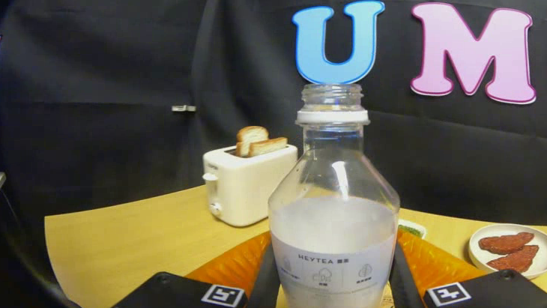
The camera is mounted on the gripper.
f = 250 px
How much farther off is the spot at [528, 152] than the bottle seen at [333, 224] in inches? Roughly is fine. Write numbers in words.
Ten inches
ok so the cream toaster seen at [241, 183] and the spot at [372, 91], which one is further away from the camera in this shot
The spot at [372, 91]
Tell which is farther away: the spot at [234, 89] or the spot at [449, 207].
The spot at [234, 89]
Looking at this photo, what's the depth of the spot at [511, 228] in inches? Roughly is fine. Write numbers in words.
Twelve inches
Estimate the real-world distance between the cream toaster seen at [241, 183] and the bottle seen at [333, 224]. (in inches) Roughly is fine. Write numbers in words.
Fifteen inches
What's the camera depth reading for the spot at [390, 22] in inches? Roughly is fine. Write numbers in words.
Twenty inches
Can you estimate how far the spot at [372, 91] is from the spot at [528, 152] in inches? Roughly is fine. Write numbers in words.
Nineteen inches
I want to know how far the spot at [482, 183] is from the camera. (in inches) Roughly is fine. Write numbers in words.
Eighteen inches
